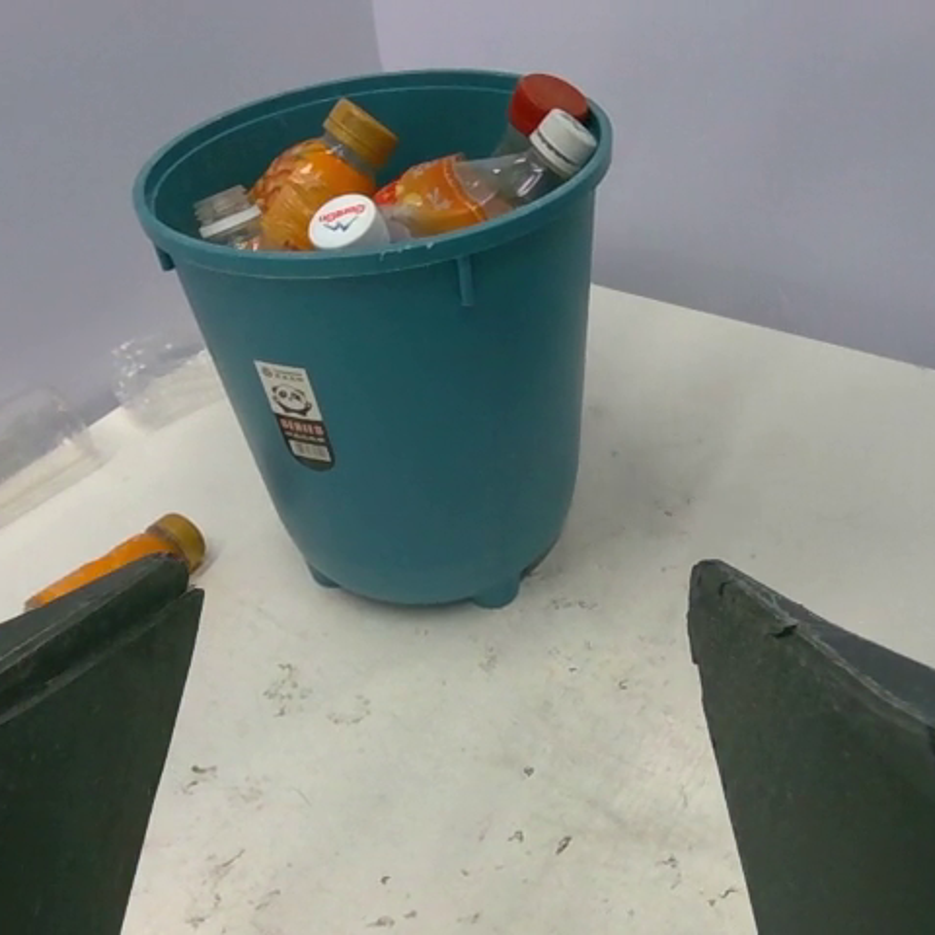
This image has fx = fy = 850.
Operator: If the orange bottle seen at (328, 166) and the red cap seen at (546, 96) were packed in a box in reverse order from how the photo shows them, which side would the orange bottle seen at (328, 166) be on, left or right?
(A) right
(B) left
Robot: A
Operator: If this photo were rotated 180 degrees, would the orange bottle seen at (328, 166) end up to the right or left of the red cap seen at (546, 96)?
(A) left
(B) right
Robot: B
